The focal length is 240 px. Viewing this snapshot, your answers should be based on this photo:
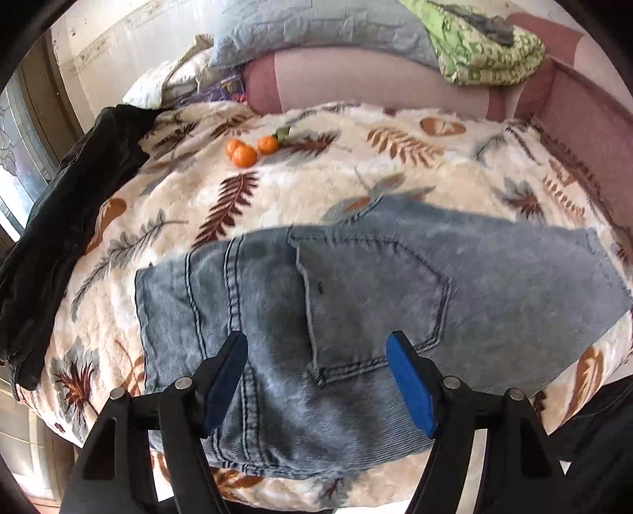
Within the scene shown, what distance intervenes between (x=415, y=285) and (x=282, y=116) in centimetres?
49.4

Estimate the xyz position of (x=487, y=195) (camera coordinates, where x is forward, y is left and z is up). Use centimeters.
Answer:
(26.5, -24.0, 10.6)

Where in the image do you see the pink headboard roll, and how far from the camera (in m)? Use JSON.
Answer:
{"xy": [356, 82], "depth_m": 0.468}

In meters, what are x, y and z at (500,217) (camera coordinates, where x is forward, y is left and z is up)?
(0.249, -0.248, 0.072)

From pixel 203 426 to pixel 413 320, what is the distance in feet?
0.533

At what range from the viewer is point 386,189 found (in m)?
0.289

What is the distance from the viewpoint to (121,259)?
9.63 inches

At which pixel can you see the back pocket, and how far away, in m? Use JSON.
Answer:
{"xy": [372, 300], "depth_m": 0.176}

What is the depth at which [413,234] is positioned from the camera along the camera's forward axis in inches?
8.51

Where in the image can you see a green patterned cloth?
(482, 51)

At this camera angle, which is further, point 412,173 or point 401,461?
point 412,173

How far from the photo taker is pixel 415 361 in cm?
8.1

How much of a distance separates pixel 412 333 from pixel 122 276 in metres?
0.318

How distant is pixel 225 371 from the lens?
0.254 ft

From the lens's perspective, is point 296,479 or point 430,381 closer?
point 430,381

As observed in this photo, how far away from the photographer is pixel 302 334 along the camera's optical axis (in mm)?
141

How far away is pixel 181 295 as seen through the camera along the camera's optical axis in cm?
16.3

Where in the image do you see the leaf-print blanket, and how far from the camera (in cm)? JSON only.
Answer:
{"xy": [300, 189], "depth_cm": 29.6}

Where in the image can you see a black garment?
[59, 237]

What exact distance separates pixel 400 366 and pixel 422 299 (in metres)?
0.113

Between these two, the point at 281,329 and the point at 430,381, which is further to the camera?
the point at 281,329

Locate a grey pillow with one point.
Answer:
[316,28]

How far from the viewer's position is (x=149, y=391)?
0.152 meters
